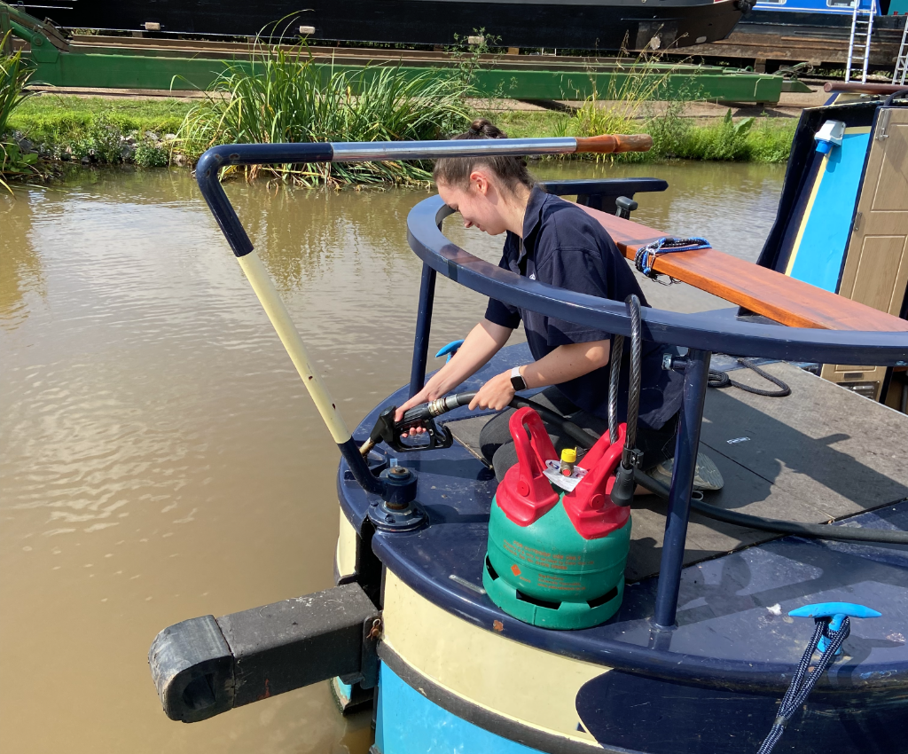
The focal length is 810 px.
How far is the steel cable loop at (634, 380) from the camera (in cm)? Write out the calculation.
Endpoints: (635, 295), (630, 468)
True size ≈ 32.5 cm
Size in pixels = √((635 − 630)² + (468 − 295)²) = 173 px
Distance from the camera = focal length × true size ÷ size in pixels = 810 × 32.5 ÷ 173 = 152.2 cm
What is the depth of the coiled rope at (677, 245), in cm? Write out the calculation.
Endpoints: (642, 273), (702, 237)
True size ≈ 22.5 cm
Size in pixels = √((702 − 642)² + (273 − 237)²) = 70 px
Distance from the camera = focal length × true size ÷ size in pixels = 810 × 22.5 ÷ 70 = 260.4 cm
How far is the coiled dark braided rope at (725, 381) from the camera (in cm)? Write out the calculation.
Endpoints: (708, 377), (791, 390)
True size ≈ 31.3 cm
Size in pixels = √((791 − 708)² + (390 − 377)²) = 84 px
Distance from the camera = focal length × true size ÷ size in pixels = 810 × 31.3 ÷ 84 = 301.8 cm
